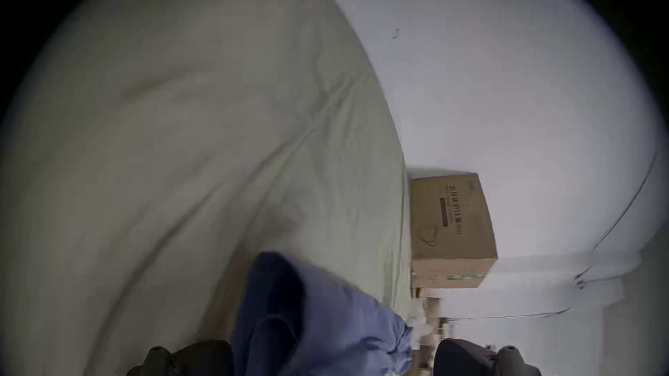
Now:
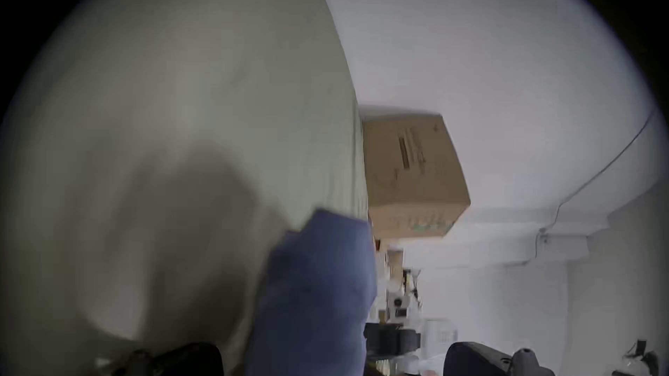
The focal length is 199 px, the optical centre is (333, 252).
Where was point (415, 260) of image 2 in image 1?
[453, 311]
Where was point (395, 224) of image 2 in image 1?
[433, 274]
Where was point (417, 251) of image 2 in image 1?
[455, 300]
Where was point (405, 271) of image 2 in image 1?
[442, 320]
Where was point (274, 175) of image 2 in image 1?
[369, 258]
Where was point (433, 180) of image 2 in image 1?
[466, 237]
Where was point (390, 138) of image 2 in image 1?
[432, 198]
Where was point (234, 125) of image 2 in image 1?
[361, 243]
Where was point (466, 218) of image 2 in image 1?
[498, 269]
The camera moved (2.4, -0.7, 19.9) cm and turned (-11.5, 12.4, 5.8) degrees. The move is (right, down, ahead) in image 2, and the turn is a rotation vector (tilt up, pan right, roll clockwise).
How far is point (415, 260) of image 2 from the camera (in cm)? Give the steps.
Match in image 1: (453, 311)
Lens distortion: too large to triangulate
Depth: about 300.4 cm
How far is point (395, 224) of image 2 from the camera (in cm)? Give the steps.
Match in image 1: (433, 274)
Lens distortion: too large to triangulate
Depth: about 105.1 cm
